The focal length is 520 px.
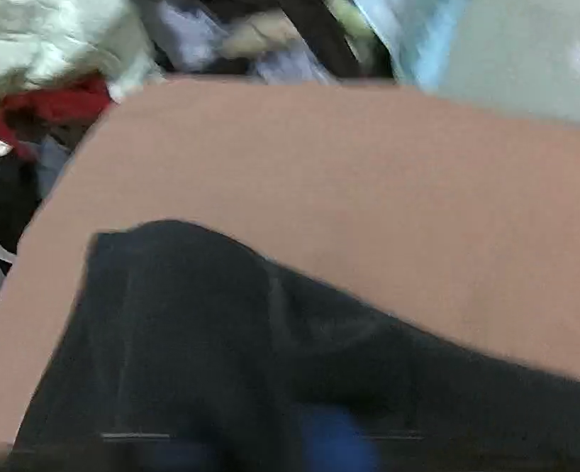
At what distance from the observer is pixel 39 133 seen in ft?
2.504

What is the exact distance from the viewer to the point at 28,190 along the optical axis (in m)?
0.765

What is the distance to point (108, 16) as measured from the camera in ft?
2.232

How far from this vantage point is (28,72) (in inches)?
27.80

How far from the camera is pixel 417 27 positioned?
826 millimetres

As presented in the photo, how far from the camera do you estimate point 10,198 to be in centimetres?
76.3

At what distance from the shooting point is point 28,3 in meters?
0.645
